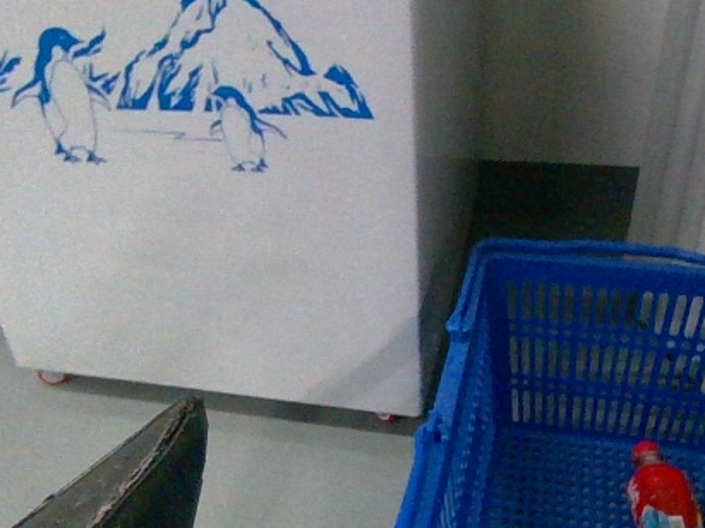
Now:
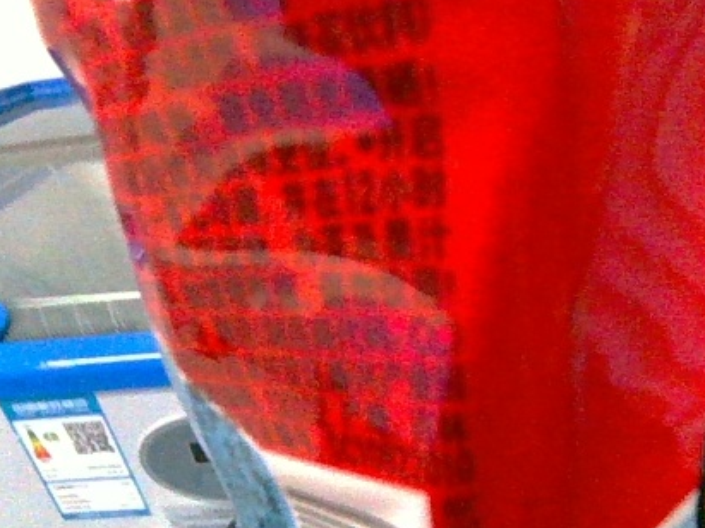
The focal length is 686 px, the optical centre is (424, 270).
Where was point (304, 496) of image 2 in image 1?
moved
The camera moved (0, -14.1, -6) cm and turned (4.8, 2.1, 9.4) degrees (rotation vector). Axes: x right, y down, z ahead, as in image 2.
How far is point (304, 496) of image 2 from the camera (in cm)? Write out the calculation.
Same point in image 1: it moved, so can't triangulate
Depth ≈ 6.4 cm
